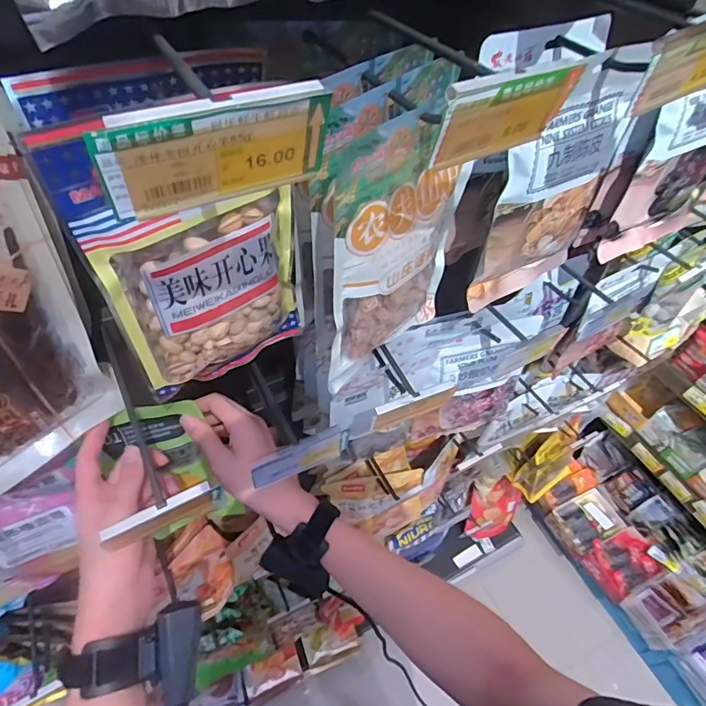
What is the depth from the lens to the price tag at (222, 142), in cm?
18.3
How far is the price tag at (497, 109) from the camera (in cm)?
23.7
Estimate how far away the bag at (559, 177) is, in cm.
41.0
